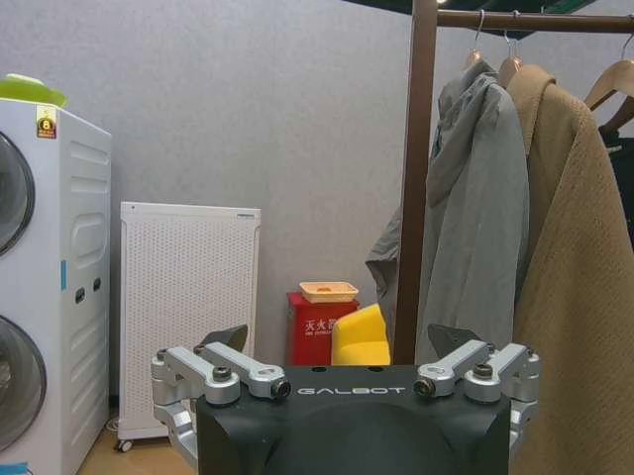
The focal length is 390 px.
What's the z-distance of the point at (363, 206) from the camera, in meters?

approx. 2.22 m

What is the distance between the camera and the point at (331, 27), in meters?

approx. 2.05 m

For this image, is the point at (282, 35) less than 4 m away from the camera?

yes

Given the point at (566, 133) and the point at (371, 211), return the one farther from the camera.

the point at (371, 211)

